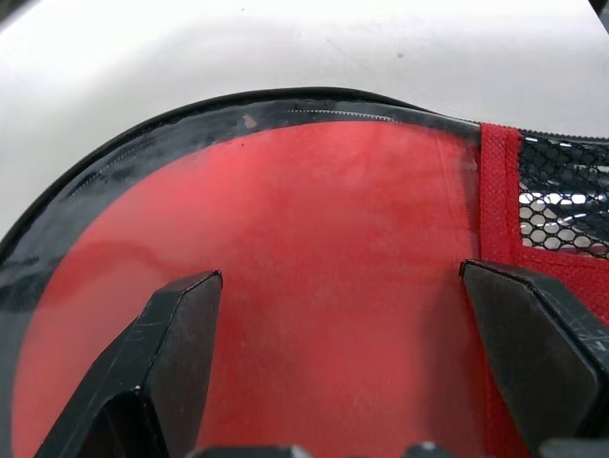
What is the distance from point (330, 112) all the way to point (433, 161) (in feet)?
0.126

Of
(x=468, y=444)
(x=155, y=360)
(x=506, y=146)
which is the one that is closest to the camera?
(x=155, y=360)

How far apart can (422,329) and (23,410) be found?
0.108m

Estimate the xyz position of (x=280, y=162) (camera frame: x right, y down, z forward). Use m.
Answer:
(-0.008, -0.023, 0.135)

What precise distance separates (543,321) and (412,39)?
0.554 ft

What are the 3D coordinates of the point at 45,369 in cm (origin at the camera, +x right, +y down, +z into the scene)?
(-7.2, 3.9, 10.9)

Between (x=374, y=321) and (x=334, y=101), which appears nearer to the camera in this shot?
(x=374, y=321)

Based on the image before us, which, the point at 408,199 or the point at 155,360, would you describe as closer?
the point at 155,360

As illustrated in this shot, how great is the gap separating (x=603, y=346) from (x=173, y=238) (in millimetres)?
111

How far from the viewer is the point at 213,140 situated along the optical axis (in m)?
0.140

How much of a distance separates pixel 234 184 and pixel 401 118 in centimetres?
5.9

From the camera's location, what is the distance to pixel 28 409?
10.2 cm

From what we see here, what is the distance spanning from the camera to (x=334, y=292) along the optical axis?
0.113 m

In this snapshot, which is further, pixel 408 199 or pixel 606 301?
pixel 408 199

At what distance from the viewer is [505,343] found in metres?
0.084

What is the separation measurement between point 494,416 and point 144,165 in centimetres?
12.8

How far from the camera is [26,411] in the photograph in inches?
4.02

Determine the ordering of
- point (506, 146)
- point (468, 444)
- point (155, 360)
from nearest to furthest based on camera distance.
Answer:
point (155, 360)
point (468, 444)
point (506, 146)

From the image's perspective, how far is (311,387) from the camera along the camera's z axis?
0.331ft

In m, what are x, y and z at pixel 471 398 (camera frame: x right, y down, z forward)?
(0.040, 0.041, 0.095)

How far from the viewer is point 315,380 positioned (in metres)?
0.102

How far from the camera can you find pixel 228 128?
0.141 metres

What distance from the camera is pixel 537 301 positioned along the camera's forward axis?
0.239 feet
